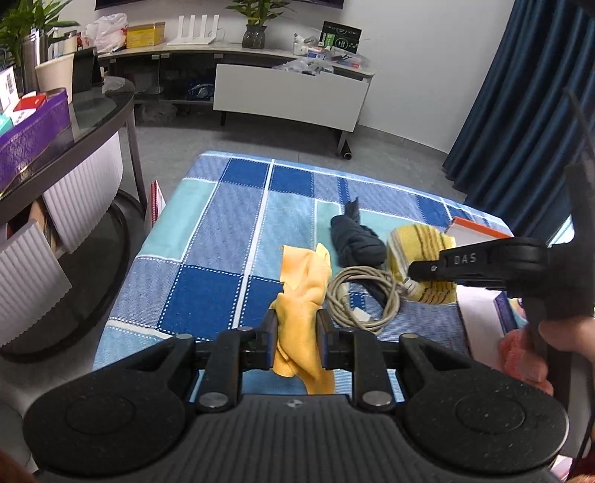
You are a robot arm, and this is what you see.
the blue checked blanket at 231,230 further than 0.17 m from cam
Return a boolean. Answer: True
i need the depth for the white low cabinet at 290,97 Answer: It's about 0.986 m away.
I want to know how far pixel 84,339 is from the camera. Answer: It's 0.499 m away.
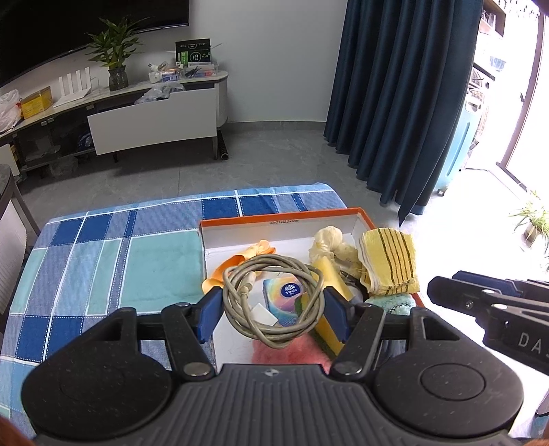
the checked tabletop at 103,247 further than 0.14 m from cam
Return a boolean. Answer: True
i need the depth for the striped yellow towel at 391,261 Answer: It's about 0.250 m away.
I want to know how far pixel 246,118 is from the camera. Answer: It's 1.560 m away.
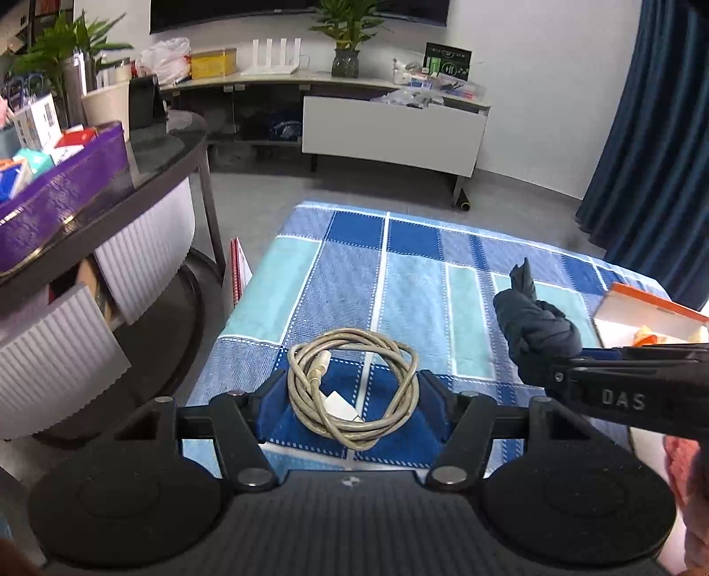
pixel 107,262 further than 0.2 m from cam
Return a boolean. Answer: True
i need the depth for pixel 144,448 Answer: It's about 0.061 m away.
I want to know how far pixel 543,185 is from the camera. Answer: It's 1.470 m away.
